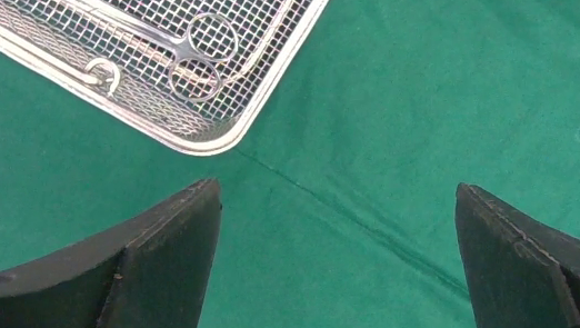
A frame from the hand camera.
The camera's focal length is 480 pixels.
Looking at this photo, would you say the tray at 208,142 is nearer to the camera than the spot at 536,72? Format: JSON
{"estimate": true}
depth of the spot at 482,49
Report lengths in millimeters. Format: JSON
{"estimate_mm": 288}
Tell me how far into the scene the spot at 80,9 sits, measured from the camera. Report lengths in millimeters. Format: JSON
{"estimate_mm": 289}
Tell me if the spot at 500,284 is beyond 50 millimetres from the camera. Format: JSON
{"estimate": true}
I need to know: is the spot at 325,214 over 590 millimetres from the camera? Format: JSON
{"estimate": false}
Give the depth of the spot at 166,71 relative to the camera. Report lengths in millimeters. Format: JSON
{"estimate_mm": 297}
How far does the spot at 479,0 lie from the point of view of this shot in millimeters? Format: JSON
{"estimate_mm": 280}
